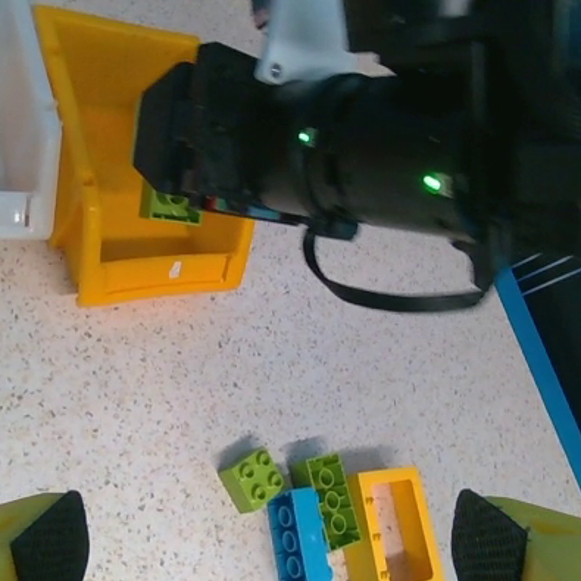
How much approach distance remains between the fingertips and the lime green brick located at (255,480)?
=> about 21.8 centimetres
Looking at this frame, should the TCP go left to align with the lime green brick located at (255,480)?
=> yep
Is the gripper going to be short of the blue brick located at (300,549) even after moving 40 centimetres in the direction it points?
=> nope
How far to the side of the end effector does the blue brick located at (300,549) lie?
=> right 1.9 centimetres
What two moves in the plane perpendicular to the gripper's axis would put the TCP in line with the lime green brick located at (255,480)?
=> left 1.1 centimetres, down 19.6 centimetres
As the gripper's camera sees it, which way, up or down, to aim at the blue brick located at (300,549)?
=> down
